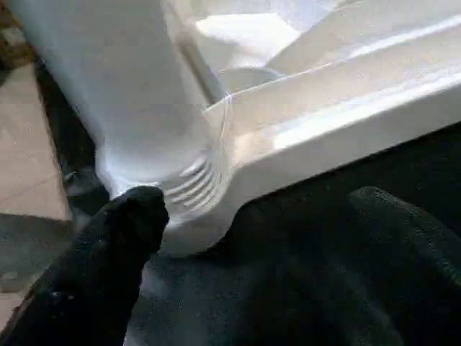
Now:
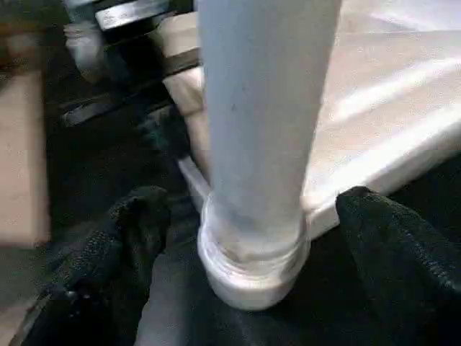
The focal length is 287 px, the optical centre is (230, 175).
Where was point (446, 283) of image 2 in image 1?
on the gripper
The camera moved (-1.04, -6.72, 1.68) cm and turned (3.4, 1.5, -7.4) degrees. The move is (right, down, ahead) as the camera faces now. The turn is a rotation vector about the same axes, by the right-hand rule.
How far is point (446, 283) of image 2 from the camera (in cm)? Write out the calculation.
Same point in image 1: it moves with the camera, so can't triangulate
Estimated depth ≈ 5.4 cm
